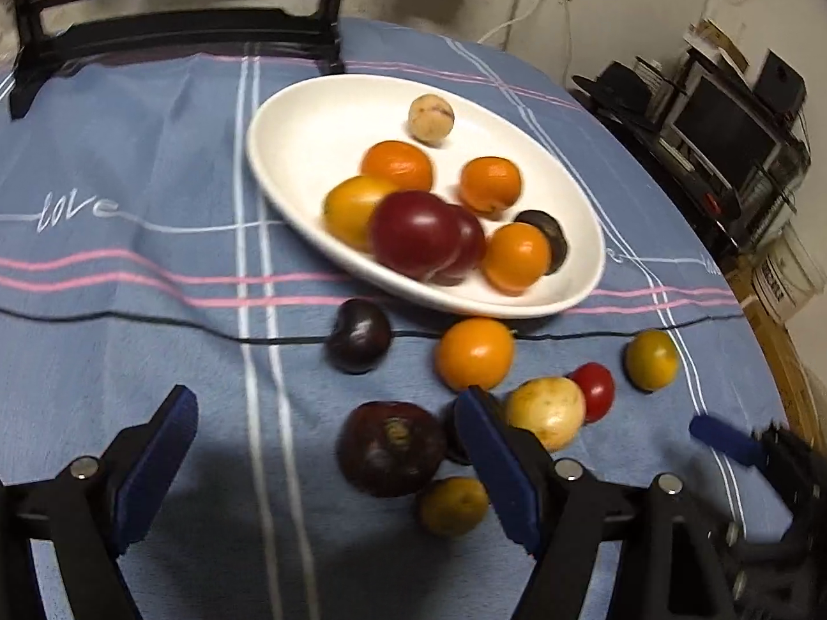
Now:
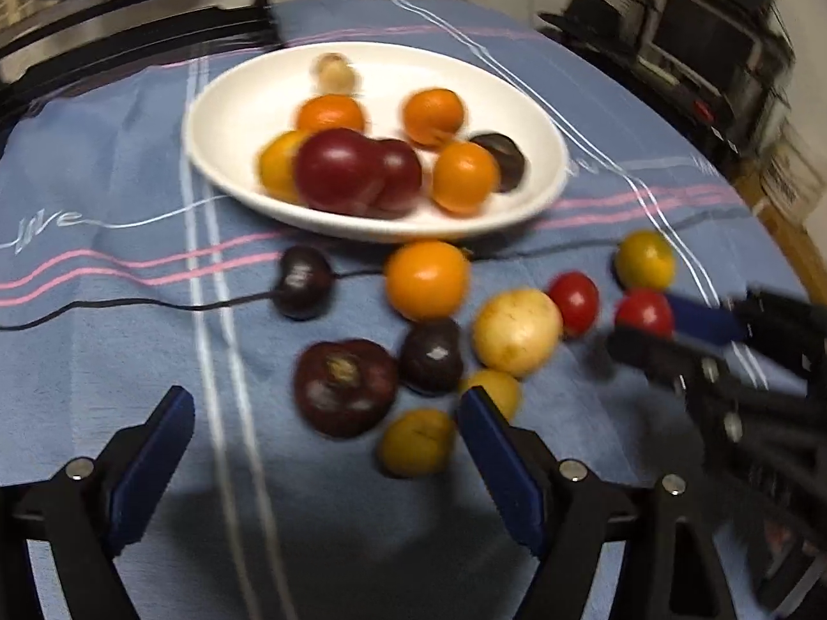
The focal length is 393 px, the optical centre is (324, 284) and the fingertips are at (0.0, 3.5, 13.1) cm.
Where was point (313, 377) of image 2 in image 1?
[370, 438]
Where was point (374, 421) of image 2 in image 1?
[419, 484]
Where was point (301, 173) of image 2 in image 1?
[380, 228]
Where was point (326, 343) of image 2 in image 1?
[378, 403]
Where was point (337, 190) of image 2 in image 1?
[416, 255]
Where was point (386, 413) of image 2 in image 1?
[430, 478]
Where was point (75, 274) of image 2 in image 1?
[111, 278]
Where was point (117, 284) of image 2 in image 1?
[159, 299]
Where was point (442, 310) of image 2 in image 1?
[486, 386]
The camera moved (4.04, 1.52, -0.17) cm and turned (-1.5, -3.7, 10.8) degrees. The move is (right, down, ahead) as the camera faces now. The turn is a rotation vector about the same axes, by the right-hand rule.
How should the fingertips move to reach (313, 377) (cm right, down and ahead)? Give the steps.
Same point in image 1: (370, 438)
Lens distortion: small
With the camera's turn undone = (370, 438) rotated by (1.5, 3.7, -10.8) degrees = (423, 414)
Disparity in x = 423 - 313 = 110 px
Pixels from centre = 423 - 324 = 99 px
Depth = (focal length · move right - pixels from centre · move ahead) / disparity = (393 · 4.04 - 99 · (-0.17)) / 110 = (1587.72 - (-16.83)) / 110 = 1604.55 / 110 = 14.6 cm
Right of the camera = (x - centre x) · depth / focal length = (313 - 324) · 14.6 / 393 = -0.4 cm
Down from the camera = (y - centre y) · depth / focal length = (377 - 284) · 14.6 / 393 = 3.5 cm
Offset = (right, down, depth) - fingertips = (-0.4, 3.5, 14.6) - (0.0, 3.5, 13.1) = (-0.4, 0.0, 1.5) cm
Between the fingers? maybe
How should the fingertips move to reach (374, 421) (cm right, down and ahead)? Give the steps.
Same point in image 1: (419, 484)
Lens distortion: too large to triangulate
Estimated depth ≈ 13.2 cm
Right of the camera ≈ 1.8 cm
Down from the camera ≈ 4.8 cm
Offset = (right, down, depth) - fingertips = (1.8, 4.8, 13.2) - (0.0, 3.5, 13.1) = (1.8, 1.3, 0.1) cm
Between the fingers? maybe
